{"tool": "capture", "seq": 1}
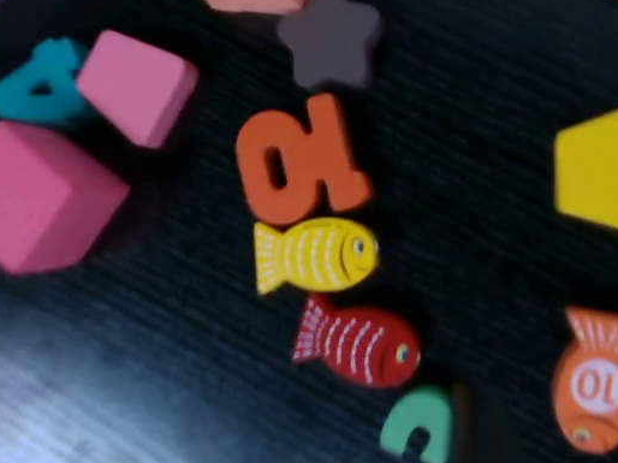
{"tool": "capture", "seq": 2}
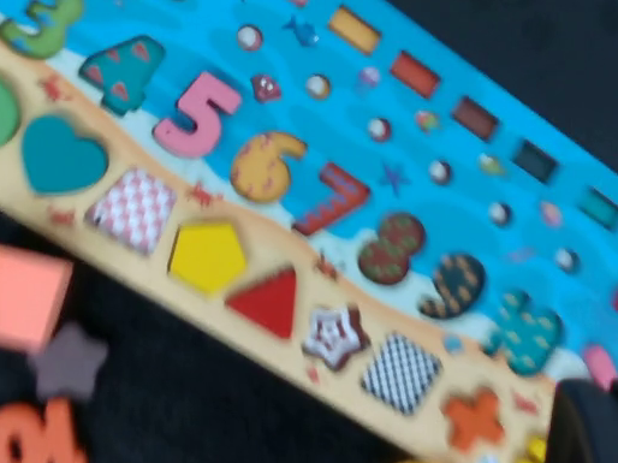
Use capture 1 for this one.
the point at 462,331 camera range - 24.1 cm
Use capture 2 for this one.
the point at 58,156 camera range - 34.2 cm
